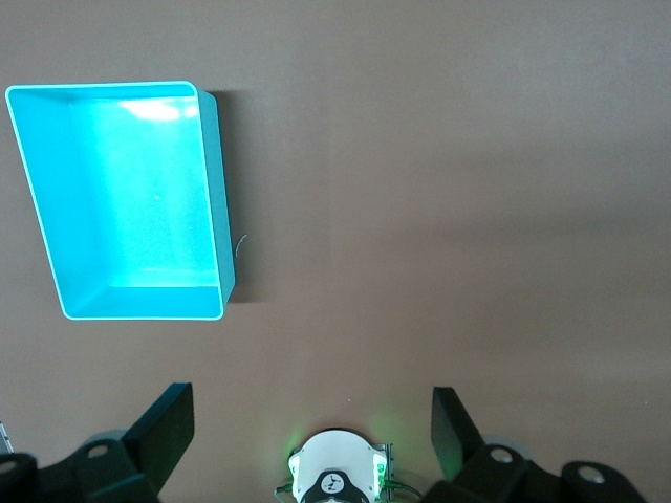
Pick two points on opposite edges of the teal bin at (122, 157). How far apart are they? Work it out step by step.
Actual size ≈ 26.2 cm
Opposite edges: (37, 210), (225, 191)
Size in pixels = √((225 - 37)² + (210 - 191)²) = 189 px
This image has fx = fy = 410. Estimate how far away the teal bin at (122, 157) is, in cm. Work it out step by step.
Distance = focal length × actual size / size in pixels = 410 × 26.2 / 189 = 56.8 cm
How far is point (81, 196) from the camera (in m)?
0.632
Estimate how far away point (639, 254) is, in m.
0.647
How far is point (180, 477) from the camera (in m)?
0.827
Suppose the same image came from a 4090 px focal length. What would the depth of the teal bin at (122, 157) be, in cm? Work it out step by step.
Distance = focal length × actual size / size in pixels = 4090 × 26.2 / 189 = 567.0 cm
